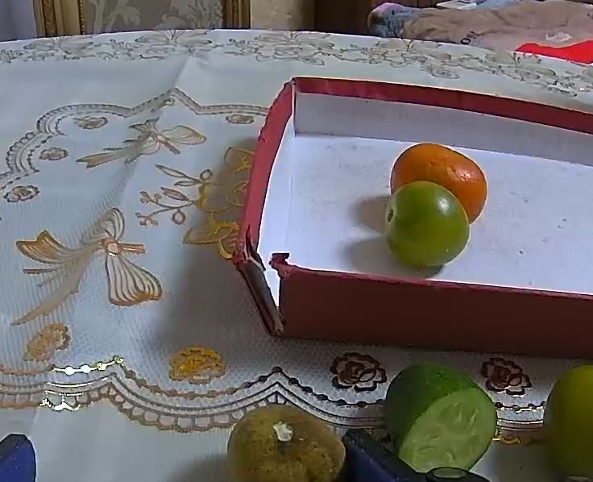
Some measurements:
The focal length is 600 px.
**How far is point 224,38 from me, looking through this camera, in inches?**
Around 22.9in.

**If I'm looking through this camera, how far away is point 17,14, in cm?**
Estimated at 81.8cm.

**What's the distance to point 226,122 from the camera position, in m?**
The camera is 0.376m from point 226,122.

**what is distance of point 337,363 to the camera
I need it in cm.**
Point 337,363 sits about 19.6cm away.

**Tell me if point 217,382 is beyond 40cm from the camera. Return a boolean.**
false

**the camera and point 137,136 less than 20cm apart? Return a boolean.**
false

